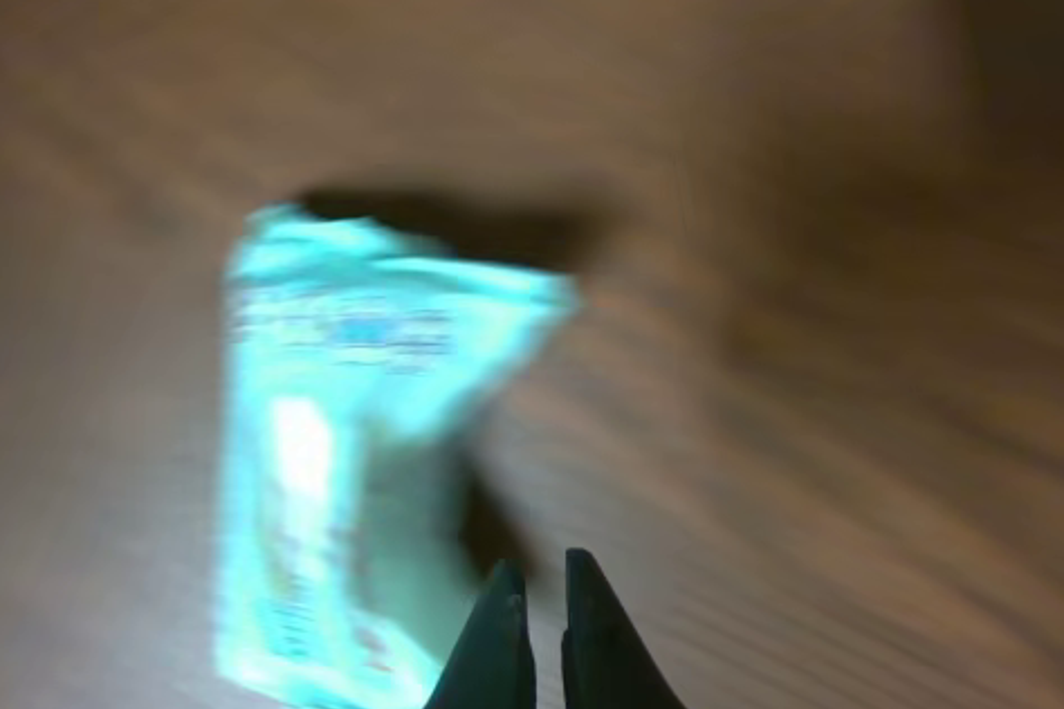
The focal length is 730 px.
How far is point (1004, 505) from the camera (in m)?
0.170
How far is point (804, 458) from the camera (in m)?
0.174
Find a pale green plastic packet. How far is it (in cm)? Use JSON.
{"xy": [387, 328], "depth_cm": 17.5}
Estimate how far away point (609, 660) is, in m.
0.066
